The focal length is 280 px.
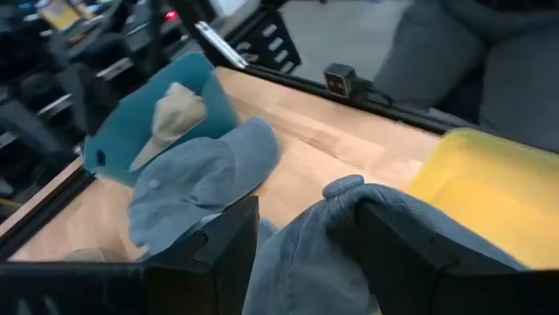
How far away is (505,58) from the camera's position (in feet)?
2.308

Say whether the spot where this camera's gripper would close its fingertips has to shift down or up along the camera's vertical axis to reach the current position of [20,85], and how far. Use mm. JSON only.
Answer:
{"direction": "up", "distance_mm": 94}

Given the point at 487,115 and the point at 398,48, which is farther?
the point at 398,48

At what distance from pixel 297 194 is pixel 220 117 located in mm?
219

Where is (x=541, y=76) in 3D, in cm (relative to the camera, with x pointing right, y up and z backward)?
(58.2, 18.8, -62.7)

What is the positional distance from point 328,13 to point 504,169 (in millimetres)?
2665

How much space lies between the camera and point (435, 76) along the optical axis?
0.813 meters

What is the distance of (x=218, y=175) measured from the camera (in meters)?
0.423

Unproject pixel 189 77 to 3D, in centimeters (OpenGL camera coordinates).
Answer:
(-19.4, 17.5, -59.5)

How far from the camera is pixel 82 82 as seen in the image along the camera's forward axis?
0.955 ft

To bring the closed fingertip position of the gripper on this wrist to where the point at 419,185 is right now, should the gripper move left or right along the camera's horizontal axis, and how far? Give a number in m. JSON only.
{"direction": "right", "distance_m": 0.131}

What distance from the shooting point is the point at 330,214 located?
0.106 metres

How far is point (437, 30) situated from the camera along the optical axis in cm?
77.4

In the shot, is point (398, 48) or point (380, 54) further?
point (380, 54)

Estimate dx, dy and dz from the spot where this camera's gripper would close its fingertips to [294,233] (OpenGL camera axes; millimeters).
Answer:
(-5, -10, -3)

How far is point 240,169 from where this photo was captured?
436mm

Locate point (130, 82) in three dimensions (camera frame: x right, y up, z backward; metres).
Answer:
(-0.180, 0.093, -0.334)

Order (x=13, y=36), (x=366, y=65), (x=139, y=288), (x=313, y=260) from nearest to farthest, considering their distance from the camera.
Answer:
(x=139, y=288)
(x=313, y=260)
(x=13, y=36)
(x=366, y=65)

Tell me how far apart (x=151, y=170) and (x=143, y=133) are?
211mm

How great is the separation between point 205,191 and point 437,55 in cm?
75.0

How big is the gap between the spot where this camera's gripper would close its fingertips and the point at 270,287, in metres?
0.038

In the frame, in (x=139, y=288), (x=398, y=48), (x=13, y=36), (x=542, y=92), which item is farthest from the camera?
(x=398, y=48)

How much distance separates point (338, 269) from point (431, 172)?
0.727 feet

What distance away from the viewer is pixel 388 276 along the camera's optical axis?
0.080 meters

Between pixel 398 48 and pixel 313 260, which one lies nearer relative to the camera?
pixel 313 260

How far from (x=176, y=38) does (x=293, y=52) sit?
44.9 centimetres

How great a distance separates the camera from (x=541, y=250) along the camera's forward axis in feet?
0.808
